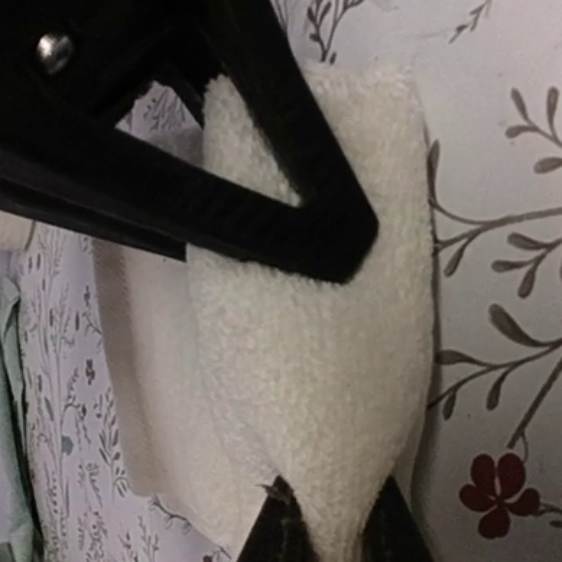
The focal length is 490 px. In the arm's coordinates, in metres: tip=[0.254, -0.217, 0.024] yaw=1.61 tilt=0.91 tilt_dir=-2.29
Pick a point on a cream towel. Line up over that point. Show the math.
Cream towel: pixel (311, 340)
Spot straight below the gripper: (398, 469)
Error right in the picture ~ 0.005 m, after correcting for the viewing angle (in raw pixels, the point is left of the landing spot)
Error up in the picture ~ 0.035 m
Picture right, in the arm's axes = (cos(yaw), sin(yaw)) = (cos(1.61), sin(1.61)) = (-0.039, 0.999)
Picture up, in the arm's axes = (-sin(yaw), cos(yaw)) = (-0.999, -0.039)
Move = error right * picture right + error up * picture up = 0.005 * (-0.039, 0.999) + 0.035 * (-0.999, -0.039) = (-0.035, 0.004) m
Target = tip + move = (0.254, -0.217) + (-0.035, 0.004) = (0.219, -0.213) m
Distance to move = sqrt((-0.035)**2 + 0.004**2) = 0.035 m
Lined up before moving (within 0.02 m)? 0.035 >= 0.02, so no
